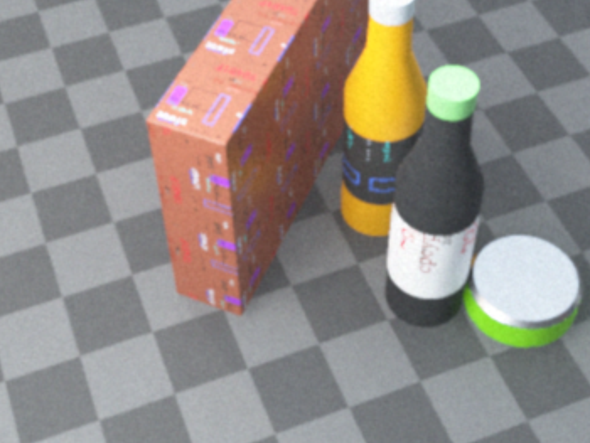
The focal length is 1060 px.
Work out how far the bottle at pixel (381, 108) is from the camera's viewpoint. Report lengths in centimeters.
74.7 centimetres
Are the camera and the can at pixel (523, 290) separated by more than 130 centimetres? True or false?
False
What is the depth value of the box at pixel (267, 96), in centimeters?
70.6 centimetres
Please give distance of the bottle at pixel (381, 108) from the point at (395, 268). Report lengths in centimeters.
11.8 centimetres
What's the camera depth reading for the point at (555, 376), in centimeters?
78.1 centimetres
